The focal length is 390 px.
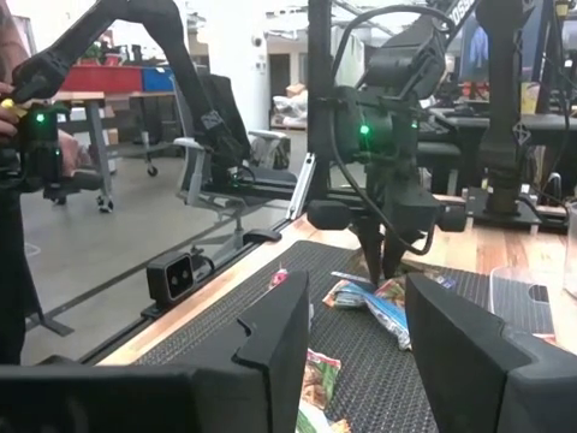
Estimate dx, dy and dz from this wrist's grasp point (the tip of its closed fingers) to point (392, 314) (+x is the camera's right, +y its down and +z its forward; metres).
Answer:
(0.085, 0.079, 0.276)

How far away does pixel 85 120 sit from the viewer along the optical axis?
3.662 meters

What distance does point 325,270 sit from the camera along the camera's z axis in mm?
532

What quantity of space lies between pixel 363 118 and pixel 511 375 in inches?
14.14

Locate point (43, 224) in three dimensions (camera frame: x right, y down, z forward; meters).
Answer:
(-1.909, 0.062, 3.221)

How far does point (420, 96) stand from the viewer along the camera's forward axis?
0.405 metres

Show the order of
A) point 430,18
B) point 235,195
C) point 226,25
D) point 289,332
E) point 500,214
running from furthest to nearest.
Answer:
point 226,25 → point 235,195 → point 500,214 → point 430,18 → point 289,332

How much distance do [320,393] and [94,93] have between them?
11.983 feet

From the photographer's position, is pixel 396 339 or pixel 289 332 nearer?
pixel 289 332

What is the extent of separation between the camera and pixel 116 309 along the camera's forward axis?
2.007m

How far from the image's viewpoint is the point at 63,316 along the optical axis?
6.459ft

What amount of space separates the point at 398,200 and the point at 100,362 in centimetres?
32.8

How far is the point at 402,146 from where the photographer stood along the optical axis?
1.383 feet

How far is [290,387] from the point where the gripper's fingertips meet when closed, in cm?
4.0

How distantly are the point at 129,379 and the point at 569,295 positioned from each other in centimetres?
56.3

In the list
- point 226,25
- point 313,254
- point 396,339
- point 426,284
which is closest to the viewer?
point 426,284

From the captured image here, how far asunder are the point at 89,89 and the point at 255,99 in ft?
5.099

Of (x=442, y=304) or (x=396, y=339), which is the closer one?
(x=442, y=304)

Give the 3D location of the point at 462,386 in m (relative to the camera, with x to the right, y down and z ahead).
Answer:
(0.033, 0.032, 0.070)

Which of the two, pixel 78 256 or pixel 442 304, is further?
pixel 78 256

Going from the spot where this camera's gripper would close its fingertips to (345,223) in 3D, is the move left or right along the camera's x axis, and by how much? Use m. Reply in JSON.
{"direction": "right", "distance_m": 0.044}

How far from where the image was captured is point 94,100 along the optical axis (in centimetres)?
342.6

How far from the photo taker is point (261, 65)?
4106mm

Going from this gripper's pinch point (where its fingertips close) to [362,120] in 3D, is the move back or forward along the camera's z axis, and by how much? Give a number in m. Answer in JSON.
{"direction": "forward", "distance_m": 0.279}

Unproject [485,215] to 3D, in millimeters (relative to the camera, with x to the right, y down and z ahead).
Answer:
(360, -1, 683)

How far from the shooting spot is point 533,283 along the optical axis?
487 mm

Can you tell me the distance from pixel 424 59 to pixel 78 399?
17.29 inches
